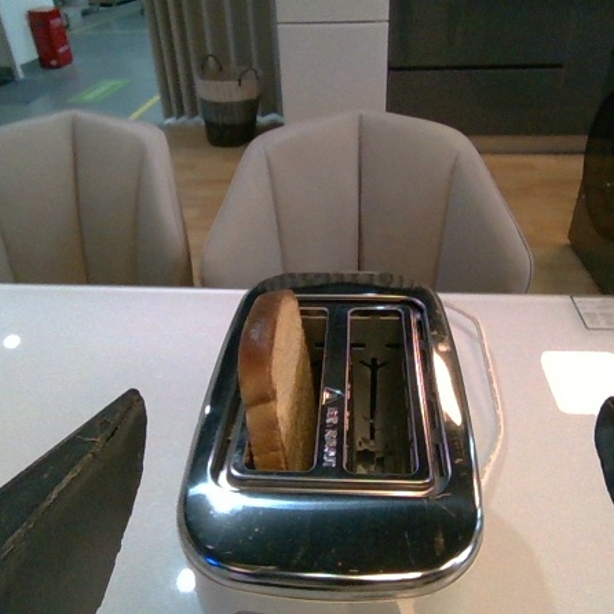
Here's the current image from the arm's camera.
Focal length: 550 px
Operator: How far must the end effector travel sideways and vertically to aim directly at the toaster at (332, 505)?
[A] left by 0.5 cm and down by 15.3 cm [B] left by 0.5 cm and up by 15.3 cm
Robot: A
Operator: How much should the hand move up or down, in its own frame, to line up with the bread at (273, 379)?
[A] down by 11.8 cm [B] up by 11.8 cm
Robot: A
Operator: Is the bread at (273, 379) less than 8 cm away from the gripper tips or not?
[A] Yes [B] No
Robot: B
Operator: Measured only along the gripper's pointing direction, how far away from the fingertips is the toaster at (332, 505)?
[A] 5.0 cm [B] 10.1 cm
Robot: B
